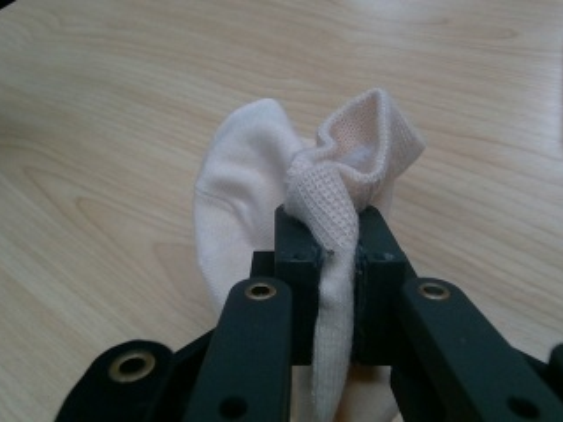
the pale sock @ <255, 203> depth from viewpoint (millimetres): 116
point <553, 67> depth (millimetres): 206
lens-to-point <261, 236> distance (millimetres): 113
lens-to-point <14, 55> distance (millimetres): 308
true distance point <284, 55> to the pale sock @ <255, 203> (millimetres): 168
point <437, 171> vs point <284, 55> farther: point <284, 55>
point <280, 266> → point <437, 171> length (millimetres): 128
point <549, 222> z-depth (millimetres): 154
